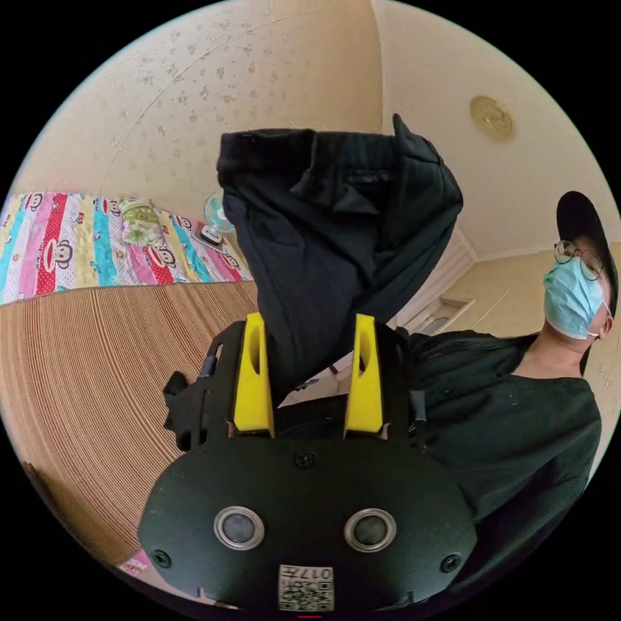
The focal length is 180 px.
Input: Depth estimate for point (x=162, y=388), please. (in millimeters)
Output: 476 millimeters
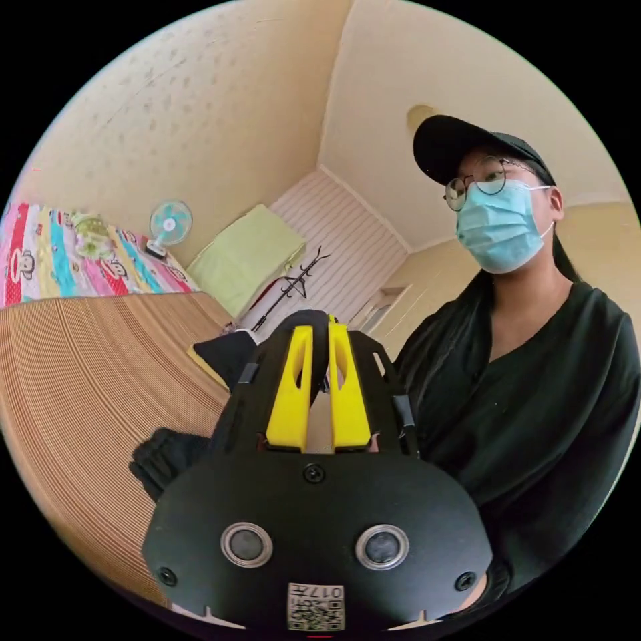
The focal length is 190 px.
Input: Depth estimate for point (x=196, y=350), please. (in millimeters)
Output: 844 millimeters
